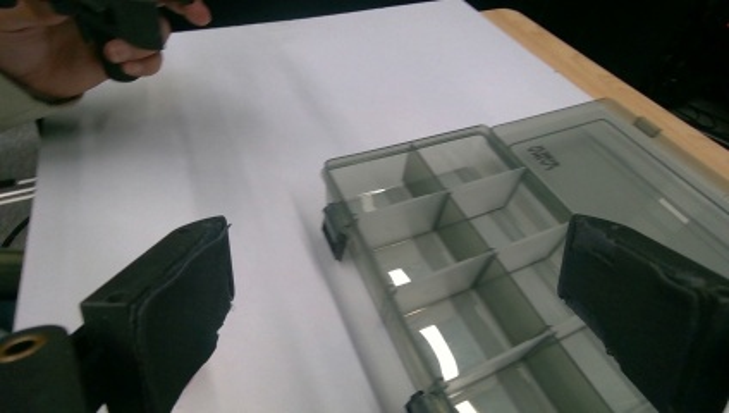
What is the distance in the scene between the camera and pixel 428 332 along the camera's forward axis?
21.5 cm

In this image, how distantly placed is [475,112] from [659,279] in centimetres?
31.7

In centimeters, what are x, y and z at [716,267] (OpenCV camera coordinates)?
(24.6, 4.3, 26.0)

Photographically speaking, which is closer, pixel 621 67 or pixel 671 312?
pixel 671 312

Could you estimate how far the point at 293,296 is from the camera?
0.737ft

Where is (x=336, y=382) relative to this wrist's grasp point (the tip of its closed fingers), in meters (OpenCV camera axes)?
(-0.023, 0.086, 0.083)

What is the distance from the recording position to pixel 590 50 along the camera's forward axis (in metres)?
1.294

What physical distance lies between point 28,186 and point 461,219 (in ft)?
4.289

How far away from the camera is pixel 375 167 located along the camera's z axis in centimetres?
26.1

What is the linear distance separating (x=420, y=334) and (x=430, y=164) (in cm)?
12.7

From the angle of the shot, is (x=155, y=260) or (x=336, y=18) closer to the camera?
(x=155, y=260)

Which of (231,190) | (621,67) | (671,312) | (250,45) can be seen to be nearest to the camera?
(671,312)

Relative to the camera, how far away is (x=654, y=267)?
0.215 feet

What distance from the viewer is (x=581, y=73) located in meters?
0.458

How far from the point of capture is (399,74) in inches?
15.40

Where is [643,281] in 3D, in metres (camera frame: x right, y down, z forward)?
(0.051, 0.014, 0.068)

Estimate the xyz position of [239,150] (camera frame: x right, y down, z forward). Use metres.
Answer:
(-0.100, -0.045, 0.302)

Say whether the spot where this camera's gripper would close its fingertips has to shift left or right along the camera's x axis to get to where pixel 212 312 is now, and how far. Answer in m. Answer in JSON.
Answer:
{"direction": "left", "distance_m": 0.041}

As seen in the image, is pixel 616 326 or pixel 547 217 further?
pixel 547 217

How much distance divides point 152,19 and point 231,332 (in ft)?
0.523

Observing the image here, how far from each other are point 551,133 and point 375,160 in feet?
0.611

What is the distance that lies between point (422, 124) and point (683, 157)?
26.7 cm

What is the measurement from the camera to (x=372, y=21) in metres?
0.462

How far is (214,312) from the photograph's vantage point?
7.9cm

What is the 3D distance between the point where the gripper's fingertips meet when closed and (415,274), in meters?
0.136

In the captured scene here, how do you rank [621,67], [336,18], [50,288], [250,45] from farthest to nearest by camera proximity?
1. [621,67]
2. [336,18]
3. [250,45]
4. [50,288]

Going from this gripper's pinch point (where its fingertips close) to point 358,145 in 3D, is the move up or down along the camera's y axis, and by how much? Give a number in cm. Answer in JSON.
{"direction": "up", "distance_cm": 5.8}
